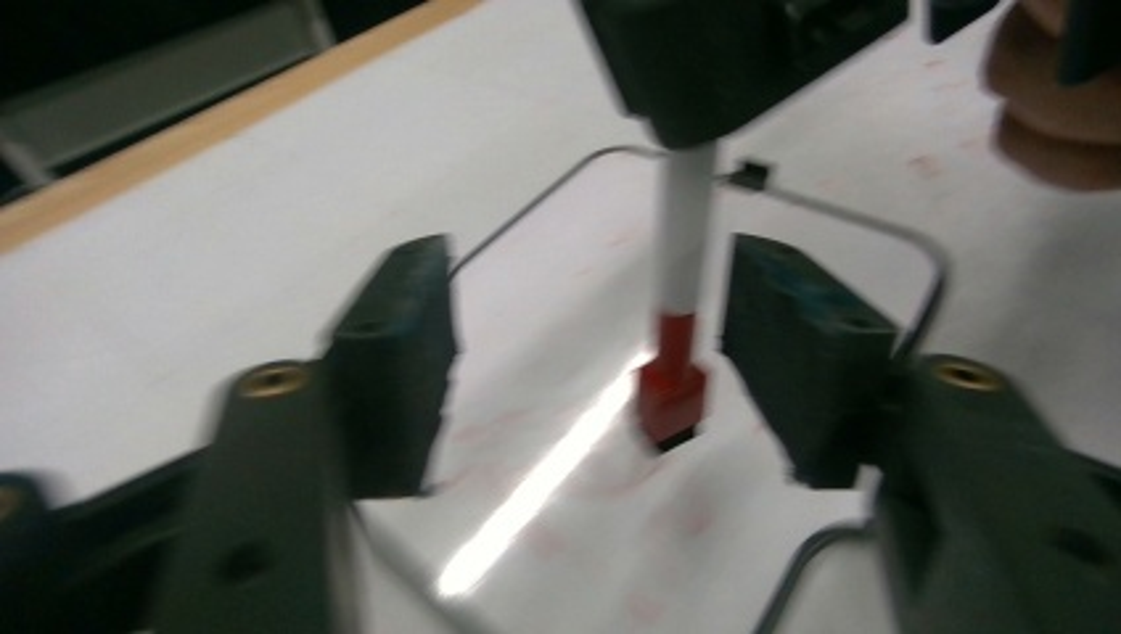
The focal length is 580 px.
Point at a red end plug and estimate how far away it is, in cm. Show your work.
Location: (670, 379)
Edge pixels: (641, 383), (704, 383)
Span in pixels = 704 - 641 = 63 px
Real span ≈ 1.5 cm
Distance from the camera = focal length * real span / span in pixels = 580 * 1.5 / 63 = 13.8 cm
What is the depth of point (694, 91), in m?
0.079
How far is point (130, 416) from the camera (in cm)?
20.5
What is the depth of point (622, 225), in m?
0.244
